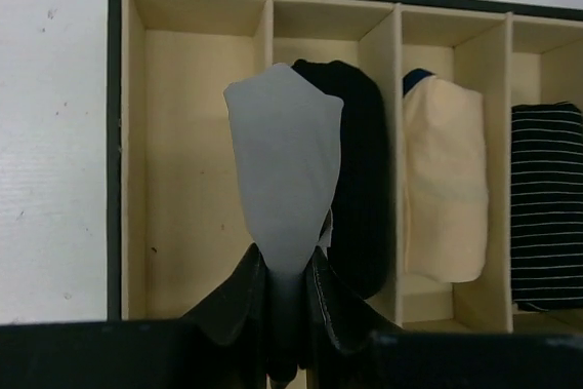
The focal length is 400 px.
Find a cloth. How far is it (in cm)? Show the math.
Location: (555, 254)
Endpoints: (544, 105), (559, 308)
Apparent size = sqrt((559 - 544)^2 + (308 - 105)^2) = 204 px
Actual size: about 11.0 cm
Depth = focal length * actual size / apparent size = 400 * 11.0 / 204 = 21.6 cm
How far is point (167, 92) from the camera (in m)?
0.208
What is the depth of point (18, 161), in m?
0.199
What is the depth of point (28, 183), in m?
0.200
